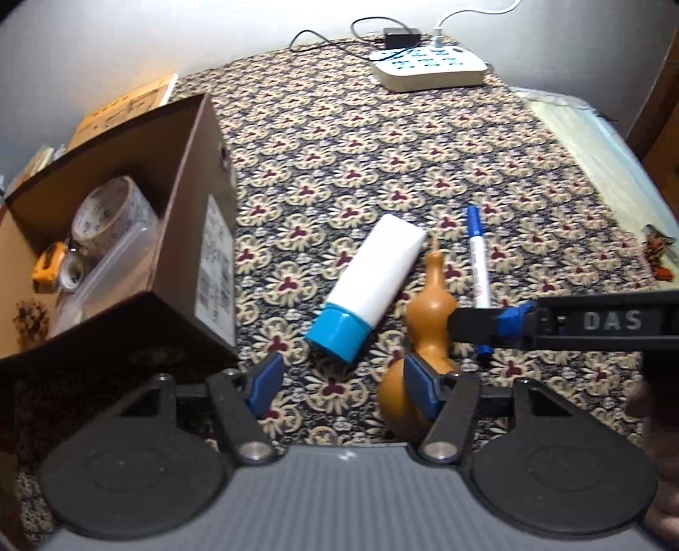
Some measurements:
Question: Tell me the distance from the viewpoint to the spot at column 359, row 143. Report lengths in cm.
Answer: Roughly 32.5 centimeters.

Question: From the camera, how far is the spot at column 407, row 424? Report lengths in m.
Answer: About 0.154 meters.

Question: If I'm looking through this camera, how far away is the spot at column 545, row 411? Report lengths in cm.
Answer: The spot at column 545, row 411 sits about 7.5 centimeters away.

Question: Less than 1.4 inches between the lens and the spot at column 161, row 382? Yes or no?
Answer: no

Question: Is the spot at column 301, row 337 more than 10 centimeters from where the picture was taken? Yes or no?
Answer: yes

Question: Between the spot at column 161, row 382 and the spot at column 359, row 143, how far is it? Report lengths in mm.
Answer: approx 311 millimeters

